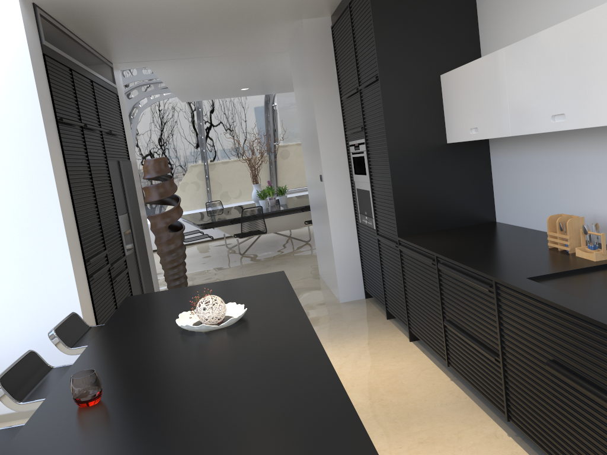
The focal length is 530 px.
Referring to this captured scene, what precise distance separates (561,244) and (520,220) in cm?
90

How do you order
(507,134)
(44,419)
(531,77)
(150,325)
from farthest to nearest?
(507,134) > (531,77) > (150,325) > (44,419)

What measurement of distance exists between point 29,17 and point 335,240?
3298 millimetres

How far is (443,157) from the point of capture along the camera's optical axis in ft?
13.3

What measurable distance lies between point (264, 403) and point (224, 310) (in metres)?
0.93

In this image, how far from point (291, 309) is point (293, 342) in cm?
46

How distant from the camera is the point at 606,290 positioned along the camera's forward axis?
7.29ft

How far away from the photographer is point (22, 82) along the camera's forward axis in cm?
352

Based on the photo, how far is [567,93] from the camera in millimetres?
2561

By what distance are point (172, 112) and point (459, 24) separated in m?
8.19

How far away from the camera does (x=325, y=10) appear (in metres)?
4.97

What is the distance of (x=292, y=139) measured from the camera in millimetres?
12380

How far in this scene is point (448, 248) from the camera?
3.41 metres

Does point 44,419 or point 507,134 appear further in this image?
point 507,134

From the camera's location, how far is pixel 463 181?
4105 millimetres

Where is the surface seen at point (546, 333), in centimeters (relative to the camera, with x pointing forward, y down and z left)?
(221, 45, -102)

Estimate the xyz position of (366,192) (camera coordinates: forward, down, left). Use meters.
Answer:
(4.84, -0.32, -0.58)

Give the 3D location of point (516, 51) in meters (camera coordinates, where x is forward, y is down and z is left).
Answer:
(2.94, -0.98, -1.19)

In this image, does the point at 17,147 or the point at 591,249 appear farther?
the point at 17,147

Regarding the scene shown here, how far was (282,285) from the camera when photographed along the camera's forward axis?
3.05 meters

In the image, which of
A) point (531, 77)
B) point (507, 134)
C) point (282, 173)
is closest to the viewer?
point (531, 77)

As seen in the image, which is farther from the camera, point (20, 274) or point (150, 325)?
point (20, 274)

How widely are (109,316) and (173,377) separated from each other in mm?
2748
